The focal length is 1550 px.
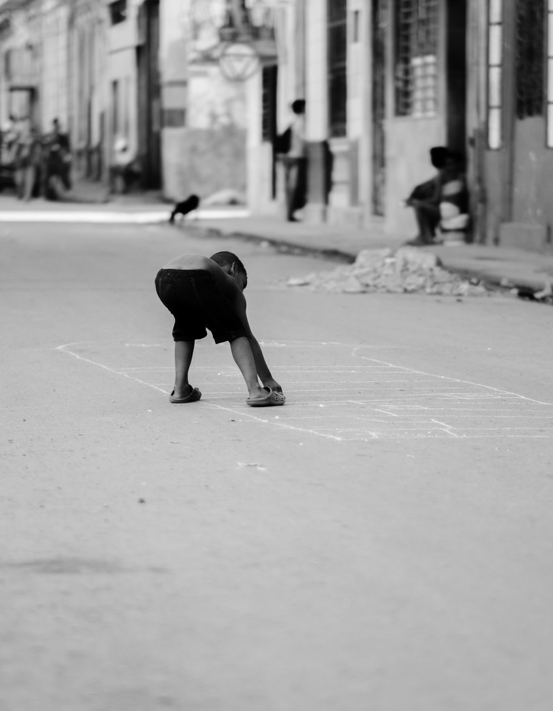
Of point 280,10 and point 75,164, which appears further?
point 75,164

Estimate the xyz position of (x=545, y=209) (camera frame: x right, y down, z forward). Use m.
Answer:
(3.26, -1.77, 18.77)

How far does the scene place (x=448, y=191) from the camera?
21047 mm

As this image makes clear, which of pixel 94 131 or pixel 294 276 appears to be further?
pixel 94 131

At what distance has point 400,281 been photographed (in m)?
14.7

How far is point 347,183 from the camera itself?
1067 inches

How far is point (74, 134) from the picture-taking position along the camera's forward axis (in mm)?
55531

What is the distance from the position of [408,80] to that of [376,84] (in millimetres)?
2142

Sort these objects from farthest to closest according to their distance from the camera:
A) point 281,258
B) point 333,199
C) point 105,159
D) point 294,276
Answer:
point 105,159 > point 333,199 > point 281,258 > point 294,276

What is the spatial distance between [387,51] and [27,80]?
145 feet

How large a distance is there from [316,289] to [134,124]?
98.0 ft

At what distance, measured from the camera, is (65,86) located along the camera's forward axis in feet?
189

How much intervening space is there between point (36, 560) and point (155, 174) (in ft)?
124

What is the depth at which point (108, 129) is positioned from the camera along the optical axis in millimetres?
47719

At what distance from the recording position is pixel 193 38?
37656 mm

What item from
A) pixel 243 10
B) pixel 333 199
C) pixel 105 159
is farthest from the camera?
pixel 105 159

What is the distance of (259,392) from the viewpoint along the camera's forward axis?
25.0ft

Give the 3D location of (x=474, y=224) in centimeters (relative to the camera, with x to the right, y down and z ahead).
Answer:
(270, -179, 2105)

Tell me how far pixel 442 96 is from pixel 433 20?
123 cm

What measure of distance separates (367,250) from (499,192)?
547 cm

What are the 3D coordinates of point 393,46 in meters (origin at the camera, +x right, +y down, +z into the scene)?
(1.78, -4.68, 23.45)

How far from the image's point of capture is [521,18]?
19.2m

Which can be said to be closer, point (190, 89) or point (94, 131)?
point (190, 89)
